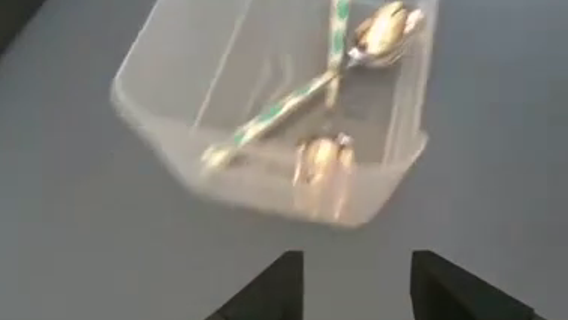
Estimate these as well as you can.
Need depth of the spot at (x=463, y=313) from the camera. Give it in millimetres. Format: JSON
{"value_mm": 74}
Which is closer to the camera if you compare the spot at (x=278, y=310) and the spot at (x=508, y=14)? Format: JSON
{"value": "spot at (x=278, y=310)"}
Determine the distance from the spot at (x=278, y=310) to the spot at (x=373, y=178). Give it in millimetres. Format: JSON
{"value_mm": 125}
